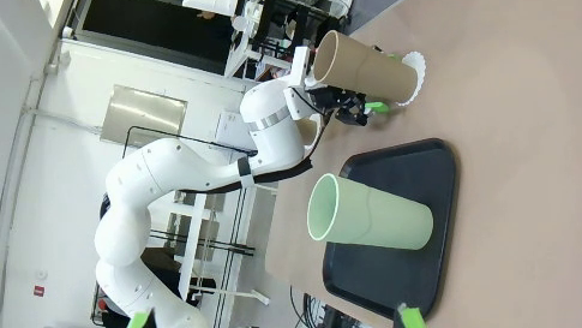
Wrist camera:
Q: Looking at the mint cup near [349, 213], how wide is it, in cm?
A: 7.2 cm
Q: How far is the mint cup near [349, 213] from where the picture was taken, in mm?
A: 510 mm
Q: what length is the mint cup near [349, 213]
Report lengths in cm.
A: 17.5 cm
